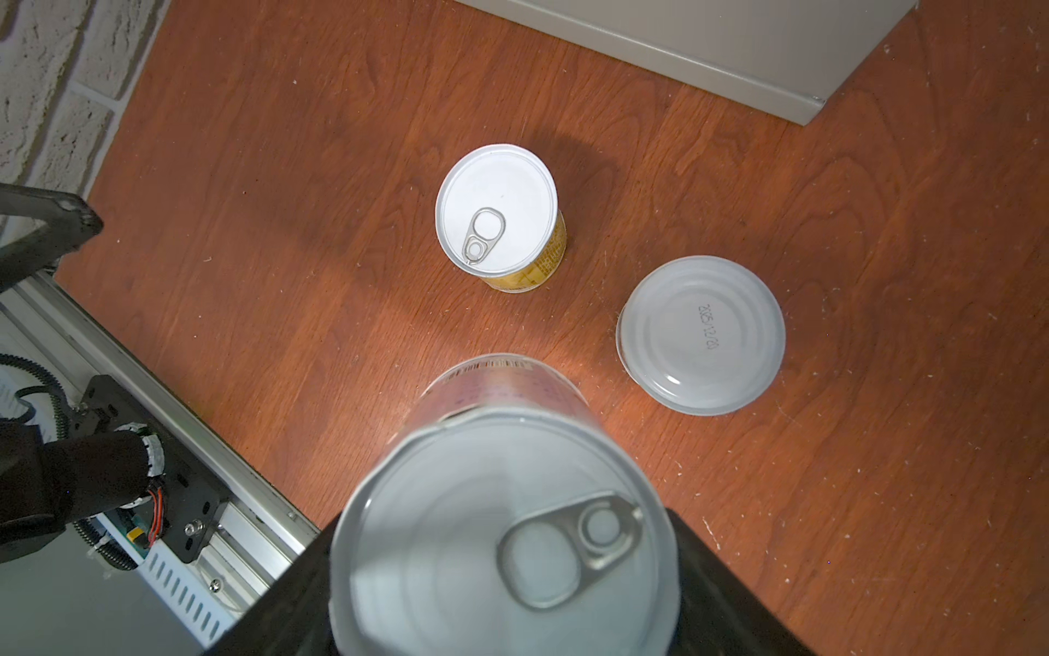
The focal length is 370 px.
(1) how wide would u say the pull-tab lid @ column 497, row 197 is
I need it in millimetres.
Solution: The physical width of the pull-tab lid @ column 497, row 197 comes out to 75 mm.
